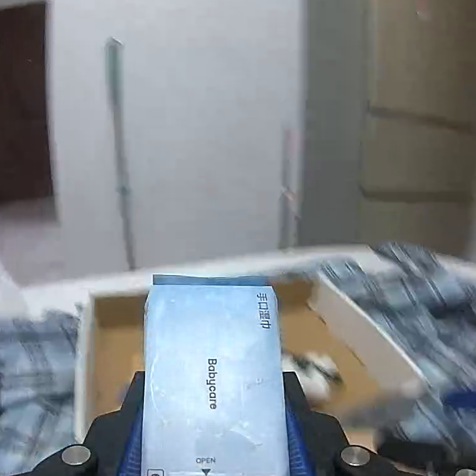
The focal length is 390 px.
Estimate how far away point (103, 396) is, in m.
0.287
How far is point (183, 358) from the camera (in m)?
0.106
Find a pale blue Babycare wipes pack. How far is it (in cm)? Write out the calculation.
Pixel: (213, 404)
Edge pixels: (143, 411), (284, 411)
Size in pixels = 284 − 143 = 141 px
True size ≈ 3.8 cm
Depth = focal length × true size / size in pixels = 390 × 3.8 / 141 = 10.5 cm
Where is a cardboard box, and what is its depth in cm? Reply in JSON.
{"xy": [318, 319], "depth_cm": 40.0}
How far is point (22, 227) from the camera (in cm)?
308.3
